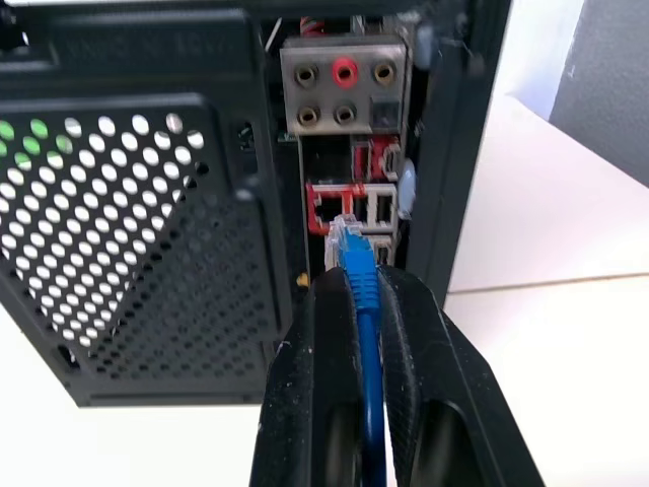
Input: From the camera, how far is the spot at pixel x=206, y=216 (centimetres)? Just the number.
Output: 15.1
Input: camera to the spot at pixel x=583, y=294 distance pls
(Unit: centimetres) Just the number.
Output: 27.6
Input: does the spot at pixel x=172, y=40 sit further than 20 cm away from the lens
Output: nope
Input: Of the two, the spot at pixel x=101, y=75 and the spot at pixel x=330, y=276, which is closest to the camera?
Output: spot at pixel x=330, y=276
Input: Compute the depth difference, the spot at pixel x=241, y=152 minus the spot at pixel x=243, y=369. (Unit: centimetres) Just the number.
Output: -7.3
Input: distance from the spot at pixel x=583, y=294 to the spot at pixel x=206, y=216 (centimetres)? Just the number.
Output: 26.3
